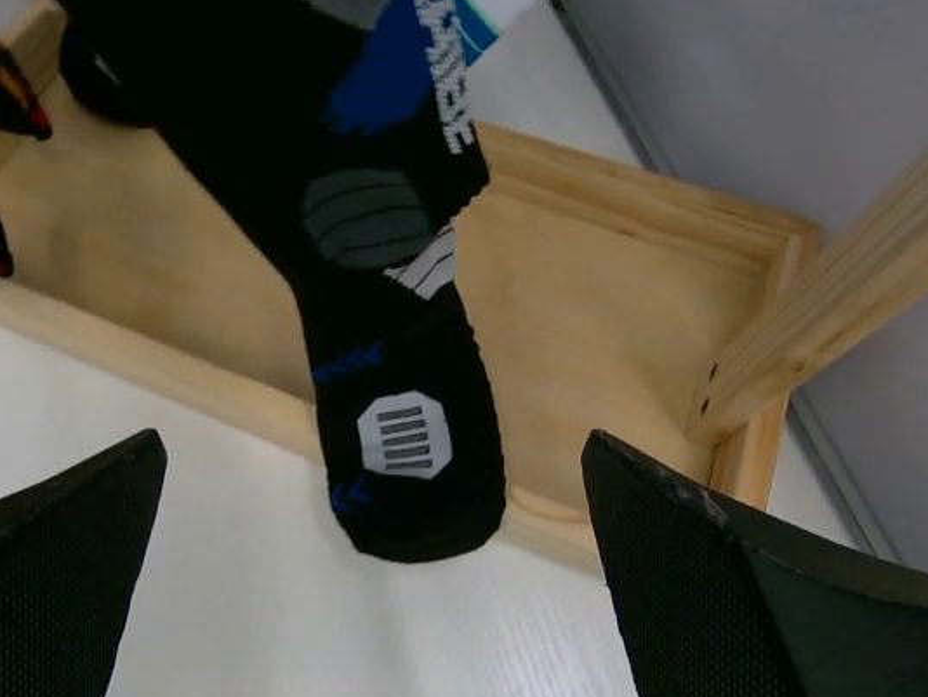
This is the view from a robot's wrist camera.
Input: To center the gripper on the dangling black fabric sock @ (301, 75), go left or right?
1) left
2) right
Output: 1
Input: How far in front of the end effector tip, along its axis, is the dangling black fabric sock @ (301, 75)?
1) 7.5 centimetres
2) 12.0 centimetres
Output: 1
